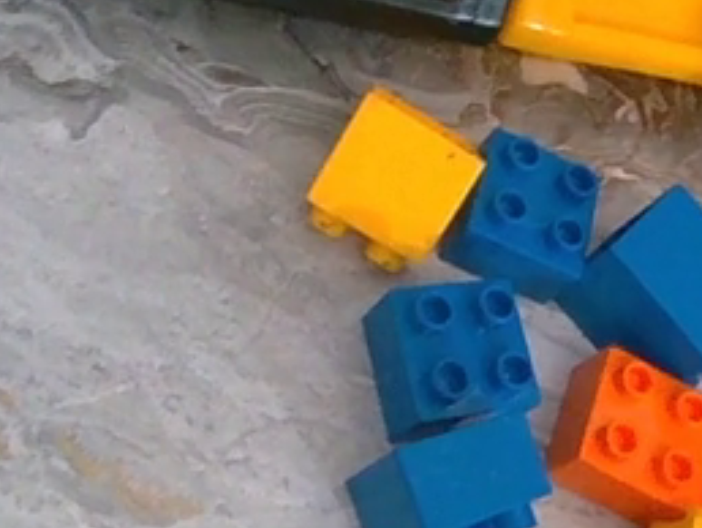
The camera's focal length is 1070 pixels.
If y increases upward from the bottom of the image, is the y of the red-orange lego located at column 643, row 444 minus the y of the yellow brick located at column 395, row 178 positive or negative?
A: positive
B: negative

B: negative

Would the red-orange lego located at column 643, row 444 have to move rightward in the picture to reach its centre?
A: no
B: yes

A: no

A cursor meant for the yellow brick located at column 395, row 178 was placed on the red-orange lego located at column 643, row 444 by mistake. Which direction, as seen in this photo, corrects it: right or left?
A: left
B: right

A: left

